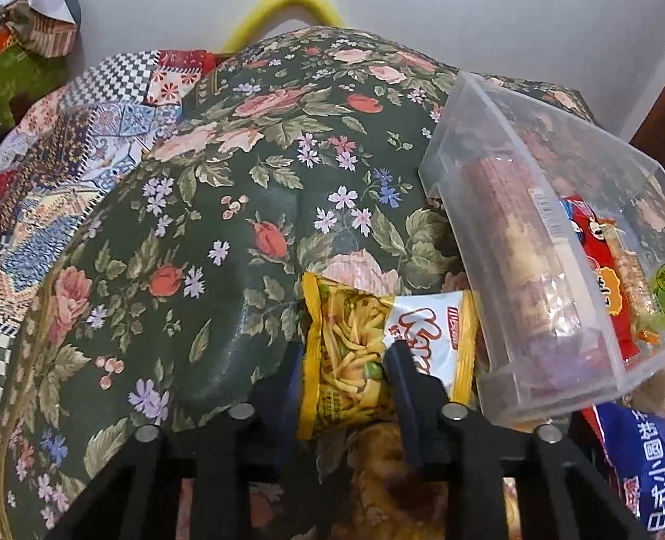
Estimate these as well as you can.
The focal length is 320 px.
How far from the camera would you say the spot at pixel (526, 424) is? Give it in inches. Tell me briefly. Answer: Estimated at 4.0 in.
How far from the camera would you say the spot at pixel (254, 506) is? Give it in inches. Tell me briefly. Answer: Estimated at 3.7 in.
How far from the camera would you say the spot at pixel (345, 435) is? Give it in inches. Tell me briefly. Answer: Estimated at 4.3 in.
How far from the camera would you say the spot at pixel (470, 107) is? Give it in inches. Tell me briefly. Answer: Estimated at 5.1 in.
